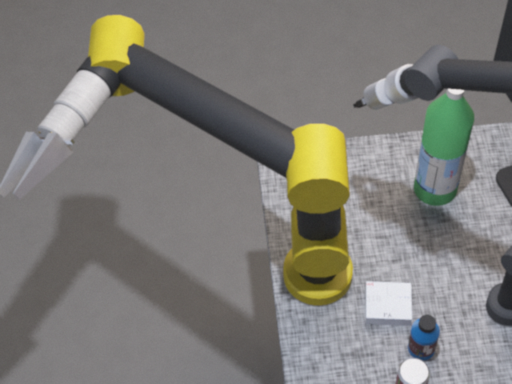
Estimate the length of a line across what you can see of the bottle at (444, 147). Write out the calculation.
Actual size ≈ 8.6 cm
Edge pixels: (420, 143), (466, 151)
Size in pixels = √((466 - 420)² + (151 - 143)²) = 47 px
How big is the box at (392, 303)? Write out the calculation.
Actual size ≈ 8.2 cm
Edge pixels: (366, 303), (410, 303)
Size in pixels = 410 - 366 = 44 px
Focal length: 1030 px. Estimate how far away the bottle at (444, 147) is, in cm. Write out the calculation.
Depth = focal length · actual size / size in pixels = 1030 · 8.6 / 47 = 188.5 cm
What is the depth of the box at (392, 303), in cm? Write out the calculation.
Depth = focal length · actual size / size in pixels = 1030 · 8.2 / 44 = 192.0 cm
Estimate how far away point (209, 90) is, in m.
1.75
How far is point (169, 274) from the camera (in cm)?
278.0
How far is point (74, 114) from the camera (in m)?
1.78
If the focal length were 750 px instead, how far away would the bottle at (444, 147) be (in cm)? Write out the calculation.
Depth = focal length · actual size / size in pixels = 750 · 8.6 / 47 = 137.2 cm
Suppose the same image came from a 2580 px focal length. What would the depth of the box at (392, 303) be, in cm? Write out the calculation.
Depth = focal length · actual size / size in pixels = 2580 · 8.2 / 44 = 480.8 cm
